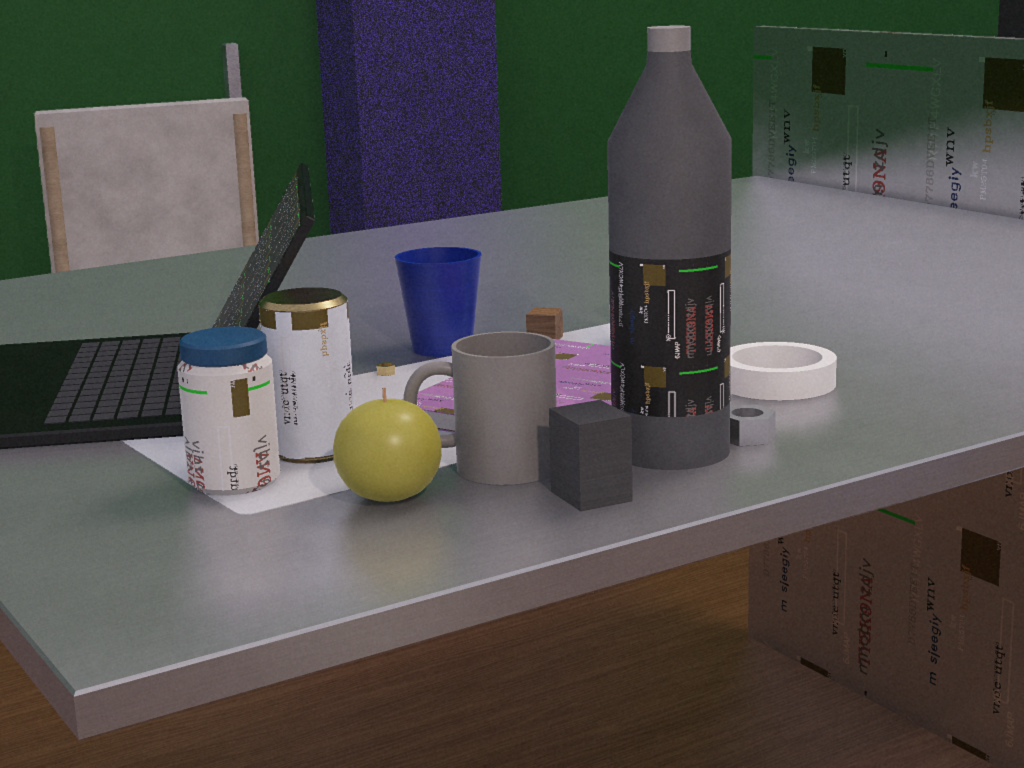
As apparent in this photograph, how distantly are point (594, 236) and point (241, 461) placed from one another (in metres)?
0.992

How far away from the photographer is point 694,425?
1.150 m

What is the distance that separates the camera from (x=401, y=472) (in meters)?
1.079

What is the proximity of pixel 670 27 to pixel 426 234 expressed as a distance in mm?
1006

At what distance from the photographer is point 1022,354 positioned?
56.27 inches

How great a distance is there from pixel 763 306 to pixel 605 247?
368mm

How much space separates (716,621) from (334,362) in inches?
67.38

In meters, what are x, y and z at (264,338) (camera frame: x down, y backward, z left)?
(-0.032, -1.126, 0.174)

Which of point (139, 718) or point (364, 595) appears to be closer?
point (139, 718)

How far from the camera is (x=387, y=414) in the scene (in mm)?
1085

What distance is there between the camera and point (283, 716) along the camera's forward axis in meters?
2.479

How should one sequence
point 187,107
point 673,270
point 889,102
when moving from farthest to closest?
point 187,107
point 889,102
point 673,270

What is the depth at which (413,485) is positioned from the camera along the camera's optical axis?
3.576 feet

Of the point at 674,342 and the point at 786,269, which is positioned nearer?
the point at 674,342

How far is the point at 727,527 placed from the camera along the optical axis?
1.071m

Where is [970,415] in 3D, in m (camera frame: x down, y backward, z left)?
(0.025, -1.260, -0.362)

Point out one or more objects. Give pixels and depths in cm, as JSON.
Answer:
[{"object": "block", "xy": [591, 454], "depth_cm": 107.4}, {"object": "bottle", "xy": [671, 262], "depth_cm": 111.5}]

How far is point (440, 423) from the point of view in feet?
4.151
